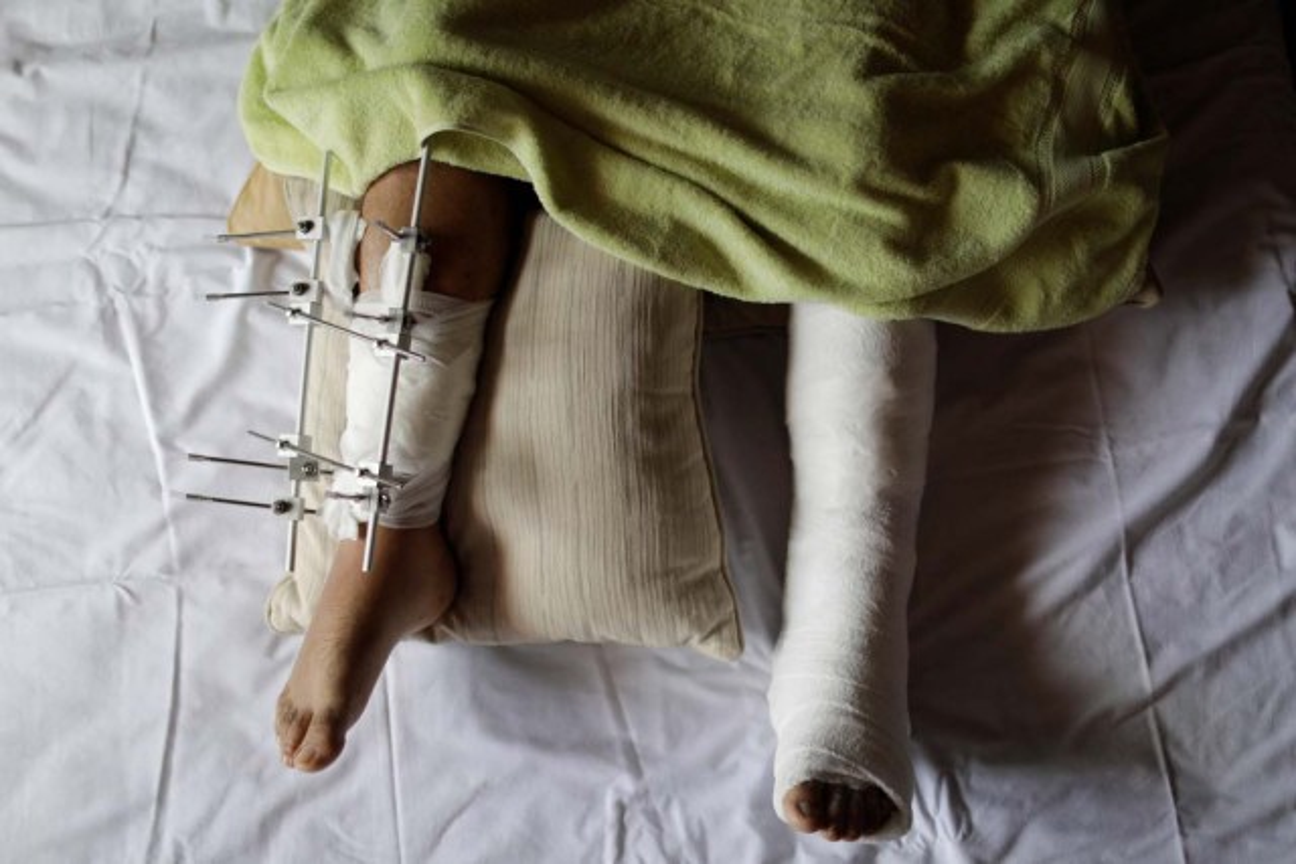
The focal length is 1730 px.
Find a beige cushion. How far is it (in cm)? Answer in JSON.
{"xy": [568, 466], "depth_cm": 159.6}
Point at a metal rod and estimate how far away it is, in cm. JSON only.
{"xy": [397, 359], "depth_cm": 149.8}
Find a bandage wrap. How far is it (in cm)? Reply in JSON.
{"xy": [851, 555], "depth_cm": 161.8}
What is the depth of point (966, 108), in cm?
159.4
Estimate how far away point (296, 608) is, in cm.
170.4
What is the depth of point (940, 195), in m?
1.572
